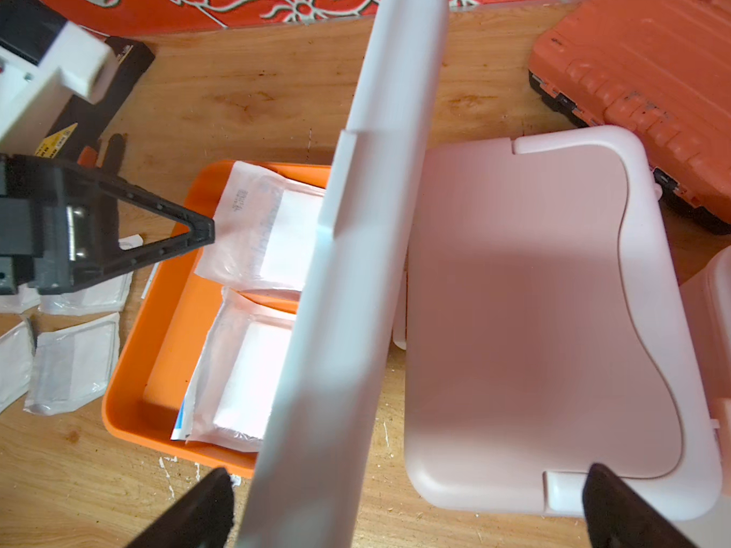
the pale pink kit width, estimated	14.7 cm
length (the pale pink kit)	20.9 cm
the orange-red tool case seen at (713, 94) → the pale pink kit seen at (518, 327) length	31.6 cm
camera depth of the orange-red tool case	33.2 cm
